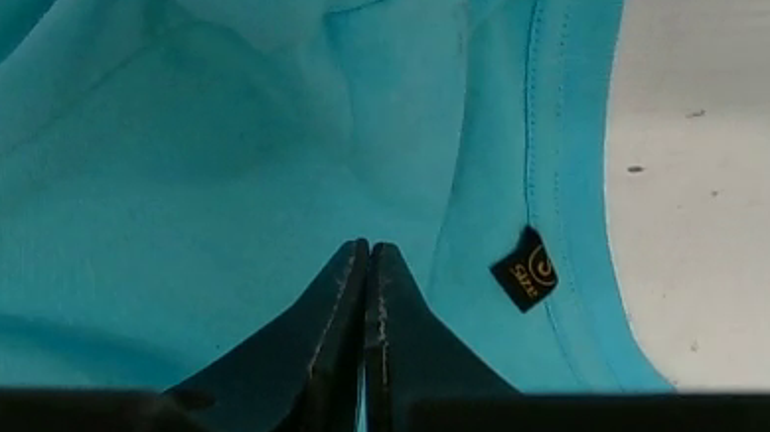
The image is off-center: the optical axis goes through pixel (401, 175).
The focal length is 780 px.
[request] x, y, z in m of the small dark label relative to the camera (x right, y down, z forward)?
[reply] (0.035, 0.027, 0.215)
